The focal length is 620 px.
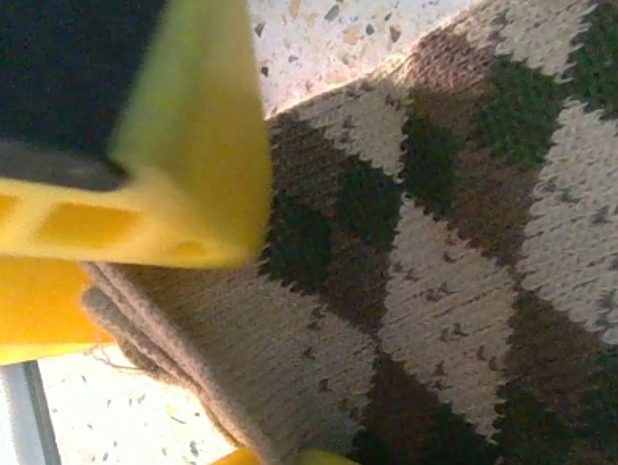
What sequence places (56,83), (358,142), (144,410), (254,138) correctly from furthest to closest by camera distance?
(144,410), (358,142), (254,138), (56,83)

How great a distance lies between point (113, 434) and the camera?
146 millimetres

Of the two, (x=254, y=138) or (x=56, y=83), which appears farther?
(x=254, y=138)

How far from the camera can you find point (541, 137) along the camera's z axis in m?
0.086

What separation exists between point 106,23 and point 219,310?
0.155ft

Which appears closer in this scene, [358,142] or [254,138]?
[254,138]

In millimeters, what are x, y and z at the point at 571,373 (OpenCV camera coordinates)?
(35, 19, 84)

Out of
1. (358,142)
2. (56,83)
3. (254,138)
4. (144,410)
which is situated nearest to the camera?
(56,83)

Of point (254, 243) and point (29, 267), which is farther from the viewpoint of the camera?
point (29, 267)

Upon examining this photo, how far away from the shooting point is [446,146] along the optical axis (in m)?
0.093

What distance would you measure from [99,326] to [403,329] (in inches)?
2.12

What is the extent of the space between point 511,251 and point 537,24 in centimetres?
3.1

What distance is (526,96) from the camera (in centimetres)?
8.7

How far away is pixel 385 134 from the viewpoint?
0.098 metres

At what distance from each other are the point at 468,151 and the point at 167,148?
0.052m

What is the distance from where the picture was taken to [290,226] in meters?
0.096

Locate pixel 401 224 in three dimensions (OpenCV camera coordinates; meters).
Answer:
(0.014, -0.001, 0.096)

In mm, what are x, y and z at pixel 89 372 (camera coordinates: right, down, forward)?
(-55, 35, 152)

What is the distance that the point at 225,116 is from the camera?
6.6 cm

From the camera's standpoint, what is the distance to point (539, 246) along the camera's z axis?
0.086m

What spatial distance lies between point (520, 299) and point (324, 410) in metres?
0.033

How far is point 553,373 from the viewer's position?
0.085 metres
